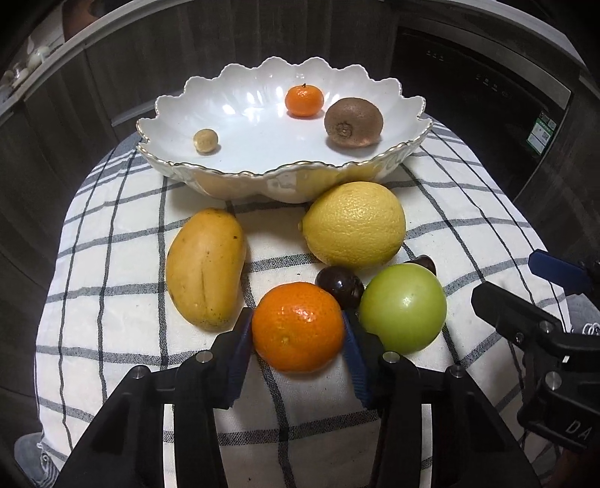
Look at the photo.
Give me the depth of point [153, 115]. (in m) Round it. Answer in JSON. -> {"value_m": 0.55}
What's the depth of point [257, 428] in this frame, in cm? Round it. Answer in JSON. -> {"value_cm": 10}
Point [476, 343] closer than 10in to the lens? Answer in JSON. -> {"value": true}
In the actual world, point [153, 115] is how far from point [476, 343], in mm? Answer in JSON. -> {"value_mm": 907}
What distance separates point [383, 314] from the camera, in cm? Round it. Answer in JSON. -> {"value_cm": 10}
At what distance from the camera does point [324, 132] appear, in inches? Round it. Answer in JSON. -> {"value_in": 9}
